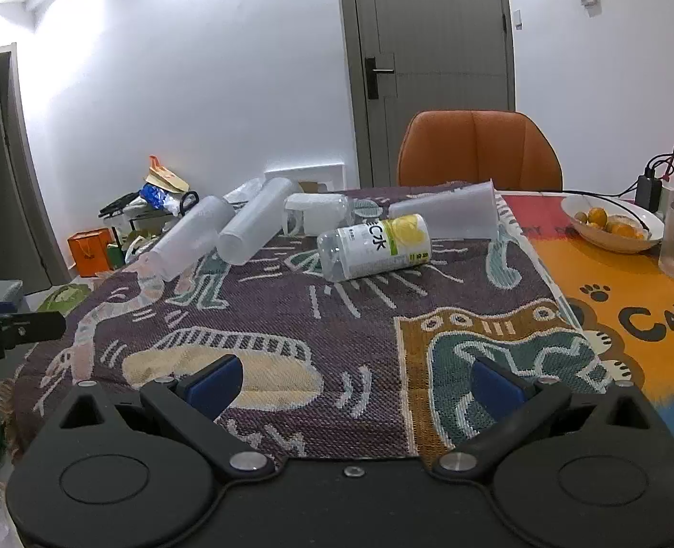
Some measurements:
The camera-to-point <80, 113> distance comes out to 1.830 m.
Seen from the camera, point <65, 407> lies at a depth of 0.064 m.
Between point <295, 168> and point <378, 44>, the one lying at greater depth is point <295, 168>.
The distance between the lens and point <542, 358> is 0.258 m.
